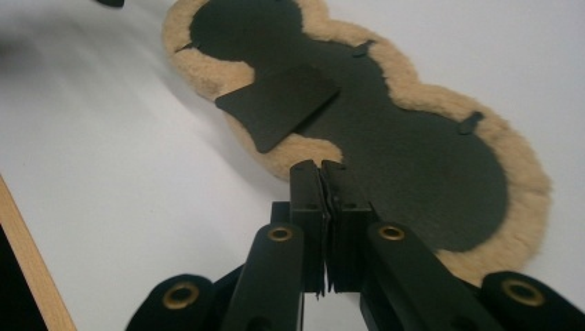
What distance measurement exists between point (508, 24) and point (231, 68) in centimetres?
25.0

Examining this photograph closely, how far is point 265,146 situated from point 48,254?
0.145 meters

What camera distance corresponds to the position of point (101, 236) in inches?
7.12

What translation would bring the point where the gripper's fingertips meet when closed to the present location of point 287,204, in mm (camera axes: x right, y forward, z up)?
(-10, -18, -4)

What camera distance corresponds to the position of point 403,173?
0.168 metres

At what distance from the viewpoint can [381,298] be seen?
6.7 centimetres

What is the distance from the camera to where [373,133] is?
0.597 feet

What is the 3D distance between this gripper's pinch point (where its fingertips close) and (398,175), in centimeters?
7.5

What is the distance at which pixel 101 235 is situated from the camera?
18.1 centimetres

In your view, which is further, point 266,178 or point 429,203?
point 266,178

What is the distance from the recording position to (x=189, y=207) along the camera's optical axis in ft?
0.619

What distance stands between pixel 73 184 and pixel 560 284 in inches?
11.79

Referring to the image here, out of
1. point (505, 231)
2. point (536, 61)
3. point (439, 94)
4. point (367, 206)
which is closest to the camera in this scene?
point (367, 206)

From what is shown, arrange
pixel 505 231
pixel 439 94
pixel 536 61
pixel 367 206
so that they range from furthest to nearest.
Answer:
1. pixel 536 61
2. pixel 439 94
3. pixel 505 231
4. pixel 367 206

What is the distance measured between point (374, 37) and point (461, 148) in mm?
100

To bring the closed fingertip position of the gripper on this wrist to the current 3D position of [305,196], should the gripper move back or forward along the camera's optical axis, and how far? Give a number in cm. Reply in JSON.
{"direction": "back", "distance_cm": 2.5}

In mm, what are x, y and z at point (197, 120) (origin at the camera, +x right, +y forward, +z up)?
(-69, 221, 34)

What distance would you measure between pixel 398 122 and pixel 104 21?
0.914ft

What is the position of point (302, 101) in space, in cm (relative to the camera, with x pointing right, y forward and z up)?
(0.7, 19.0, 4.1)

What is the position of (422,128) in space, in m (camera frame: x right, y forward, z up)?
(0.080, 0.182, 0.023)

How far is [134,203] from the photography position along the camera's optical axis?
0.191 m

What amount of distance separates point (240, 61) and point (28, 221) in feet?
0.562

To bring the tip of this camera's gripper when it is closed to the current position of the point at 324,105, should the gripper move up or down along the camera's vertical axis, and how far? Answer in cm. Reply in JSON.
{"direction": "up", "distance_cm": 4.7}

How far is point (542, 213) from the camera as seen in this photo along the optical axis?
0.152 metres

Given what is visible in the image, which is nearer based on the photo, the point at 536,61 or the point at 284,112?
the point at 284,112

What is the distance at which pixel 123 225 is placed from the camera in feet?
0.604

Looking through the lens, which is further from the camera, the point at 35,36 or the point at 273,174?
the point at 35,36
